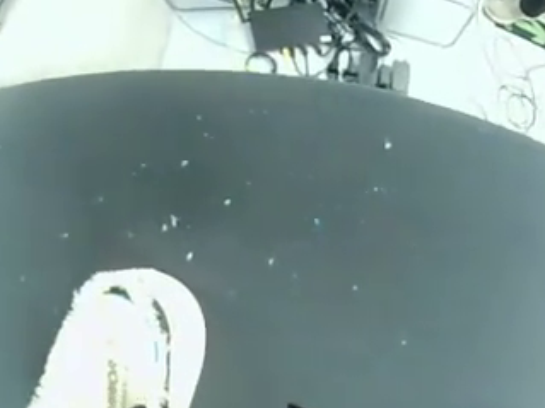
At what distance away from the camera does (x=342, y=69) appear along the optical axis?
855 mm

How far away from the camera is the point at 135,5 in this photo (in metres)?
1.08

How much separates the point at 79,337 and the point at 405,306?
0.620 ft

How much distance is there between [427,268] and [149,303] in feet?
0.52

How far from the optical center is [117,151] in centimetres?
22.7

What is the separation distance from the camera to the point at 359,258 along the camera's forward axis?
0.672 feet

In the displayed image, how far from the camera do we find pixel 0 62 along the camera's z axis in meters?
1.14

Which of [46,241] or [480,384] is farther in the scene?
[46,241]

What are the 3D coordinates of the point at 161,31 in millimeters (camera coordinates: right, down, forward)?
(-332, -586, 1055)

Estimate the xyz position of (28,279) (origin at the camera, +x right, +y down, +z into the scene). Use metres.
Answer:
(-0.184, 0.049, 0.224)

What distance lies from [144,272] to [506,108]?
1.11m

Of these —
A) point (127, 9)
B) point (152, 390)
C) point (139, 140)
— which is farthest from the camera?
point (127, 9)

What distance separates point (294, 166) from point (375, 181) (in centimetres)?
4.8

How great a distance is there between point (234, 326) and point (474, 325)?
153 mm

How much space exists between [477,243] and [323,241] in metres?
0.10

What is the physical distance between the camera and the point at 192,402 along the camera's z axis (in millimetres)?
204

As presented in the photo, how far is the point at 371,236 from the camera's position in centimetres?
20.6

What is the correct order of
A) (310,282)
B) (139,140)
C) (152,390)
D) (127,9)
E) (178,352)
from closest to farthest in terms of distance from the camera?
(152,390) → (178,352) → (310,282) → (139,140) → (127,9)

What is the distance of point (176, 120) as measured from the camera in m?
0.23

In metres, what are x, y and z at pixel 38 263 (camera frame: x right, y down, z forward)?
(-0.172, 0.037, 0.225)

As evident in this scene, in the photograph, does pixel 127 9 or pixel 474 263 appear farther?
pixel 127 9

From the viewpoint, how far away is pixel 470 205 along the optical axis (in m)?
0.20

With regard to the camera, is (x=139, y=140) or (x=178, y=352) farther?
(x=139, y=140)
